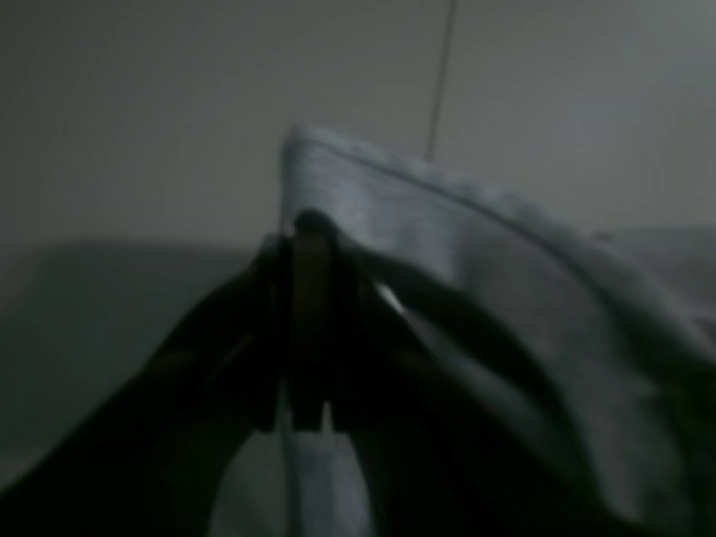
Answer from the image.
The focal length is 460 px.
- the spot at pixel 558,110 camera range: 0.190 m
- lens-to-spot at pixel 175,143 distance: 0.197 m
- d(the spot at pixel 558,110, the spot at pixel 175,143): 0.156 m
